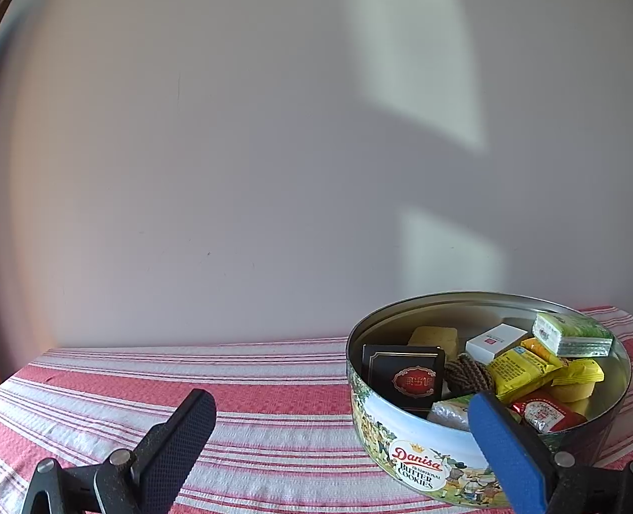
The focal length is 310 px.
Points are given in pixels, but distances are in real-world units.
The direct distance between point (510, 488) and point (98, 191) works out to 60.6 centimeters.
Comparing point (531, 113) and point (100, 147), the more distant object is point (100, 147).
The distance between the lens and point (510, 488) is 5.4 centimeters.
